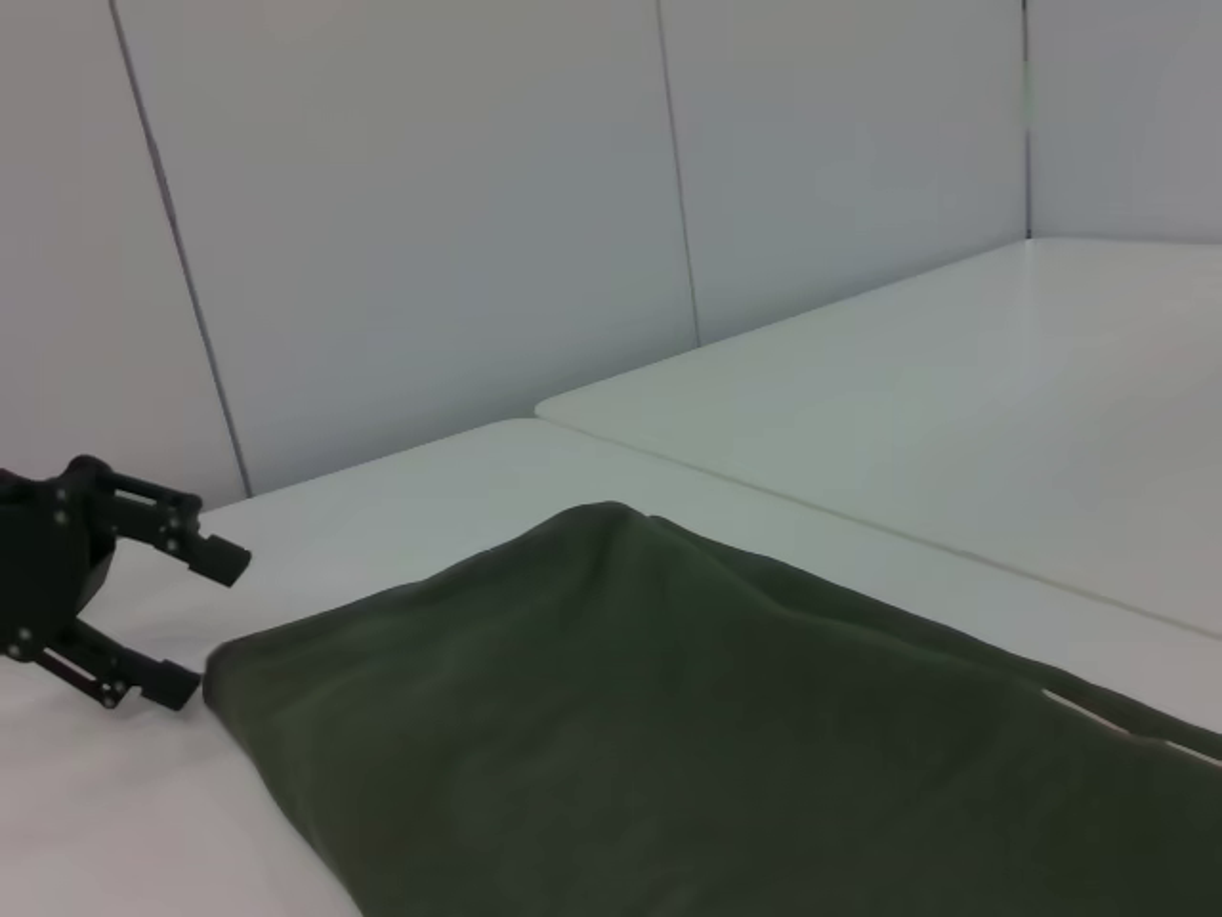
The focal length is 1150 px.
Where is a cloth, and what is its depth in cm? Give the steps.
Location: (621, 715)
Edge pixels: (216, 710), (1156, 710)
Size in pixels = 1156 − 216 = 940 px
True size ≈ 36.0 cm
Depth = focal length × true size ÷ size in pixels = 1150 × 36.0 ÷ 940 = 44.0 cm
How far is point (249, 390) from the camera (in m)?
0.783
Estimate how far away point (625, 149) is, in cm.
88.4
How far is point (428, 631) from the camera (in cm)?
50.7
